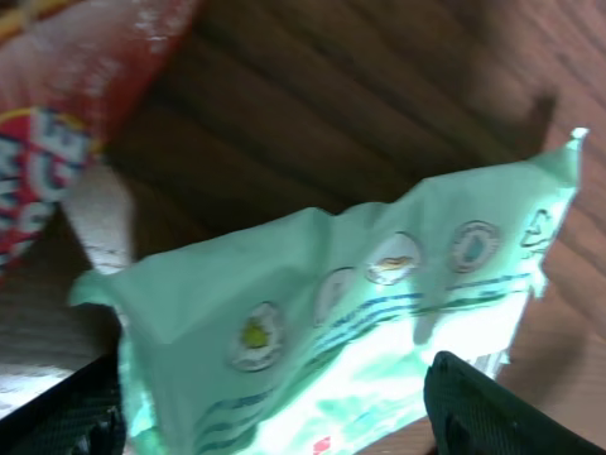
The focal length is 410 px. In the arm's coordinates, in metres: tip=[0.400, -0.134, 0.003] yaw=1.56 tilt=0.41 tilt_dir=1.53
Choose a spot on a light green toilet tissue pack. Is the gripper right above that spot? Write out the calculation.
Light green toilet tissue pack: at (291, 320)
Spot straight below the gripper: (248, 332)
Offset right in the image ≈ 0.002 m
Offset up in the image ≈ 0.019 m
Image right, in the arm's axes = (cos(yaw), sin(yaw)) = (cos(1.56), sin(1.56)) = (0.011, 1.000)
Image up, in the arm's axes = (-sin(yaw), cos(yaw)) = (-1.000, 0.011)
Move = offset right * image right + offset up * image up = 0.002 * (0.011, 1.000) + 0.019 * (-1.000, 0.011) = (-0.019, 0.002) m
New position = tip + move = (0.400, -0.134) + (-0.019, 0.002) = (0.381, -0.132) m
Length of the move = sqrt((-0.019)^2 + 0.002^2) = 0.019 m
Lined up (within 0.02 m)? 0.019 < 0.02, so yes
